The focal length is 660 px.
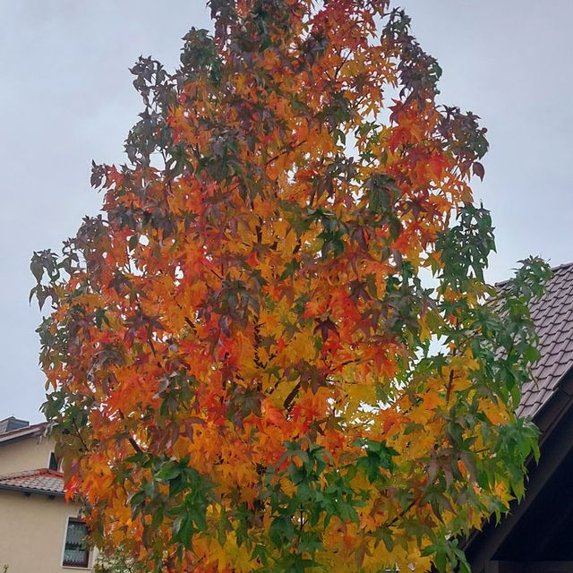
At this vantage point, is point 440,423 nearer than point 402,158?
Yes

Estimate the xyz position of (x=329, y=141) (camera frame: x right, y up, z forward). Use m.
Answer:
(0.32, 1.08, 4.91)

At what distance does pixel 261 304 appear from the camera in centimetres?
403

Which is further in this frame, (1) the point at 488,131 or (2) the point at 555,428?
(2) the point at 555,428

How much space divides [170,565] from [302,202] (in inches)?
107

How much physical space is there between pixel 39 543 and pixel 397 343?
22110mm

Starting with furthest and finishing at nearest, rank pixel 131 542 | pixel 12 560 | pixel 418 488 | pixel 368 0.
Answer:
pixel 12 560 > pixel 368 0 > pixel 131 542 > pixel 418 488

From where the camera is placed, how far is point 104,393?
4398 millimetres

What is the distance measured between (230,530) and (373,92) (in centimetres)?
357

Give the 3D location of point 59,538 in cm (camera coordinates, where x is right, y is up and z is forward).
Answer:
(-784, -870, 2277)

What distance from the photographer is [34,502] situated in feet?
74.3

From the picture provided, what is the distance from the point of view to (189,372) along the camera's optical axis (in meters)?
4.07

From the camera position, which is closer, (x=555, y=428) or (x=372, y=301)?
(x=372, y=301)

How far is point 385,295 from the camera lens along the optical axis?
384 cm

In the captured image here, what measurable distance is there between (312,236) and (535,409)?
2857mm

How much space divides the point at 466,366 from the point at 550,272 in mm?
786

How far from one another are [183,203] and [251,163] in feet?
2.26

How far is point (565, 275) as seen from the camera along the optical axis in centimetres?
898

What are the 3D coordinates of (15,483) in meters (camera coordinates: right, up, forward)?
(-9.06, -6.57, 22.05)

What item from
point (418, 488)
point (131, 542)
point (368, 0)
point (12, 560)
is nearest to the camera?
point (418, 488)

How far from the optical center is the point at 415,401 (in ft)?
13.4

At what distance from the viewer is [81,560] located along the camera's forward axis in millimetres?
23219

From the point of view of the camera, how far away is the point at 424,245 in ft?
15.2
